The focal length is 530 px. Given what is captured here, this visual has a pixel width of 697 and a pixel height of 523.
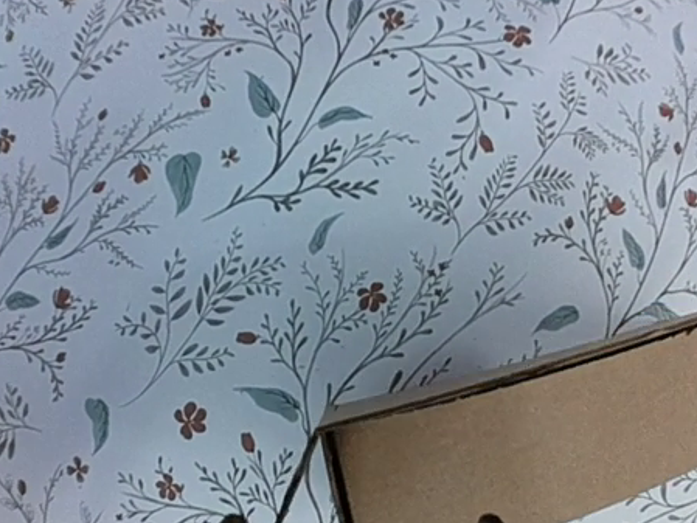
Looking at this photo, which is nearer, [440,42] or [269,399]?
[269,399]

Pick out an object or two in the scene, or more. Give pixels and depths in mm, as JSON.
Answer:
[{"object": "paper box", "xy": [567, 441], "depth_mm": 147}]

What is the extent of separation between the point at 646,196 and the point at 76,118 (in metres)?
0.328

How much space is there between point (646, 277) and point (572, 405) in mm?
146

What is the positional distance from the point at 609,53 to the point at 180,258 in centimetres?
28.0

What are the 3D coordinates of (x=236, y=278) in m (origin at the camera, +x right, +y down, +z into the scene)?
(-0.054, 0.008, 0.252)

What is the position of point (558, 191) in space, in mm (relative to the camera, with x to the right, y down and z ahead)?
(111, -37, 265)

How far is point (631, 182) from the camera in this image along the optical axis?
26.8 cm

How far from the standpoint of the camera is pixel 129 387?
23.9cm

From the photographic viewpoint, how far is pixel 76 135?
0.881ft

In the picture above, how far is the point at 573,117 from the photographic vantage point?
0.276 meters

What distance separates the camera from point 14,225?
25.7cm

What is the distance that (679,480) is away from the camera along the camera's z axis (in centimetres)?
23.1

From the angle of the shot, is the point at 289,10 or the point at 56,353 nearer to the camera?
the point at 56,353

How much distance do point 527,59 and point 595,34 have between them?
5.8cm

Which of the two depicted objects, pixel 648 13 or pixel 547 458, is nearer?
pixel 547 458

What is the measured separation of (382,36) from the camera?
284 mm

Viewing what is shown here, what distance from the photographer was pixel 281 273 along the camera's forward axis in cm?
25.3
